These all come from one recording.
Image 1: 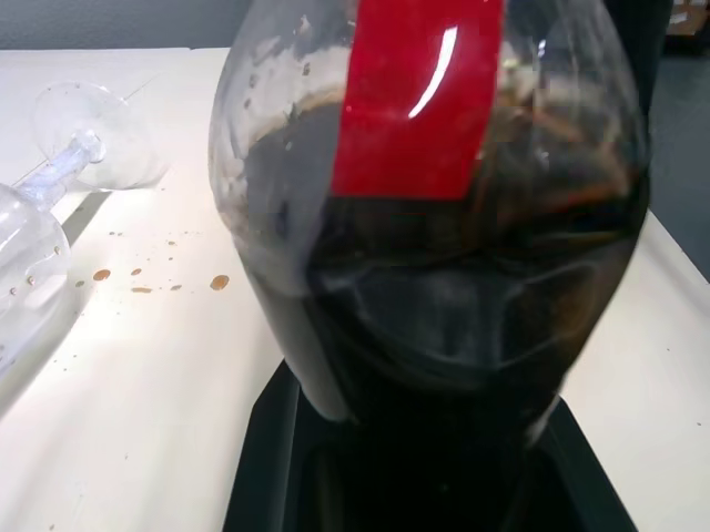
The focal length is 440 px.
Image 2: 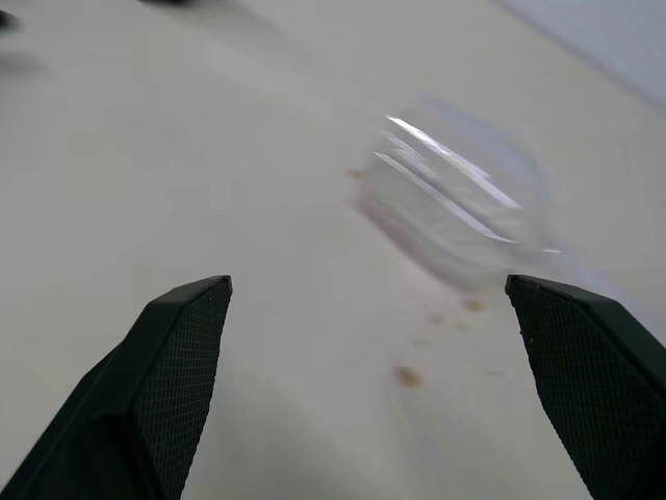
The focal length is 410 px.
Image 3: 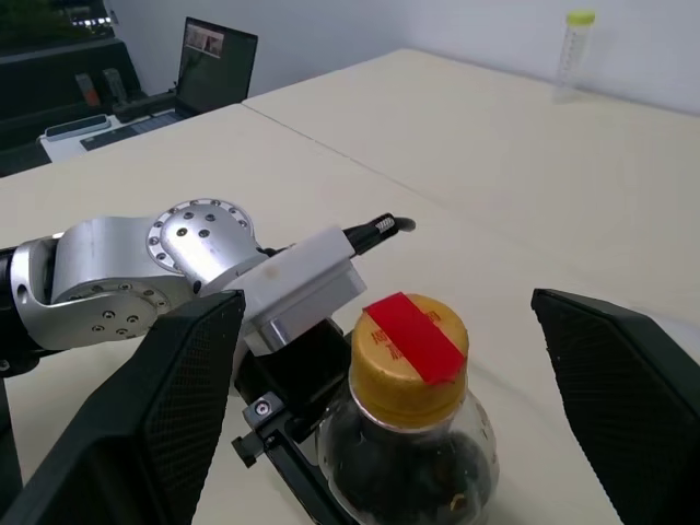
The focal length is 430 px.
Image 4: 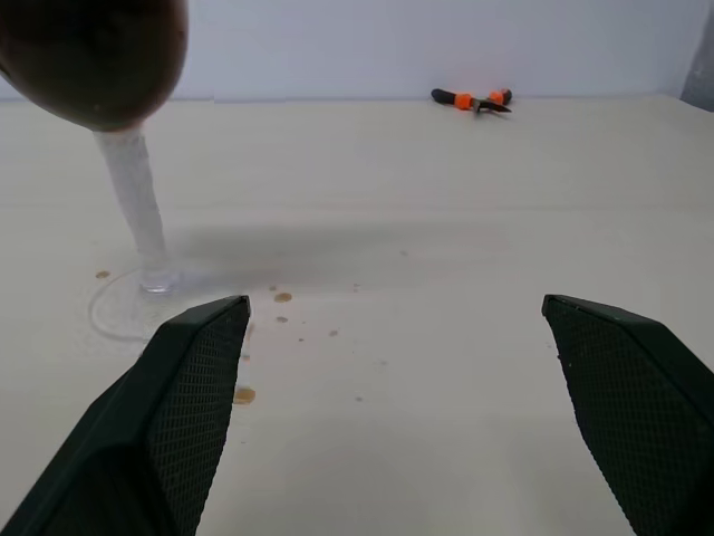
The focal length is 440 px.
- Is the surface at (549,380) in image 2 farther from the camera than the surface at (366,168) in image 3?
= No
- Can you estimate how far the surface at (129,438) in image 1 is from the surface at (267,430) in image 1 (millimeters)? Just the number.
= 124
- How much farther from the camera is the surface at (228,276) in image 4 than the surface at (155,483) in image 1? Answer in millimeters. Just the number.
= 90
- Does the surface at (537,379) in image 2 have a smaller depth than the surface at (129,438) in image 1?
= Yes
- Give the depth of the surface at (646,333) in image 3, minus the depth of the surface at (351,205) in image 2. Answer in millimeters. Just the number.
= -177
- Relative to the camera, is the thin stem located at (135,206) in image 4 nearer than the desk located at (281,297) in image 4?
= Yes
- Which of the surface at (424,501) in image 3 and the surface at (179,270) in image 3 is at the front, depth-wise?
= surface at (424,501) in image 3
